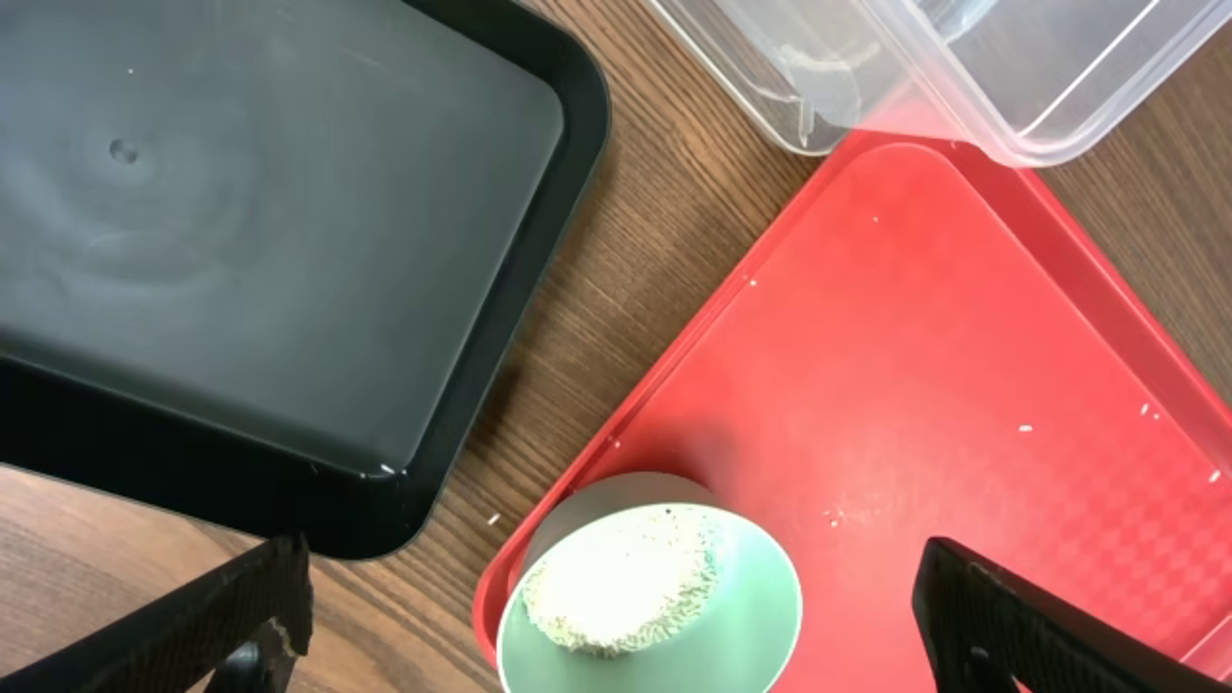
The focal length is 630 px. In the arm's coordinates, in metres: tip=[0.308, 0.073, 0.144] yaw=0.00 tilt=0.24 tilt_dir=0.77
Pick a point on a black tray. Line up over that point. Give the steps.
Black tray: at (272, 461)
Going straight down, the gripper lands at: (546, 321)
Gap right in the picture ≈ -0.104 m
Gap up in the picture ≈ -0.049 m
Picture right, in the arm's axes = (cos(yaw), sin(yaw)) = (cos(0.00), sin(0.00)) = (1.000, 0.000)
Picture up, in the arm's axes = (-sin(yaw), cos(yaw)) = (0.000, 1.000)
Move = gap right * picture right + gap up * picture up = -0.104 * (1.000, 0.000) + (-0.049) * (0.000, 1.000) = (-0.104, -0.049) m
New position = tip + move = (0.308, 0.073) + (-0.104, -0.049) = (0.204, 0.024) m
Distance to move = sqrt((-0.104)^2 + (-0.049)^2) = 0.115 m
Lined up to begin with (within 0.02 m)? 0.115 >= 0.02, so no
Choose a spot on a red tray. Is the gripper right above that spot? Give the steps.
Red tray: at (921, 384)
Going straight down, the gripper lands at: (546, 321)
Gap right in the picture ≈ 0.166 m
Gap up in the picture ≈ -0.034 m
Picture right, in the arm's axes = (cos(yaw), sin(yaw)) = (cos(0.00), sin(0.00)) = (1.000, 0.000)
Picture up, in the arm's axes = (-sin(yaw), cos(yaw)) = (0.000, 1.000)
Move = gap right * picture right + gap up * picture up = 0.166 * (1.000, 0.000) + (-0.034) * (0.000, 1.000) = (0.166, -0.034) m
New position = tip + move = (0.308, 0.073) + (0.166, -0.034) = (0.474, 0.039) m
Distance to move = sqrt(0.166^2 + (-0.034)^2) = 0.169 m
Lined up (within 0.02 m)? 0.169 >= 0.02, so no
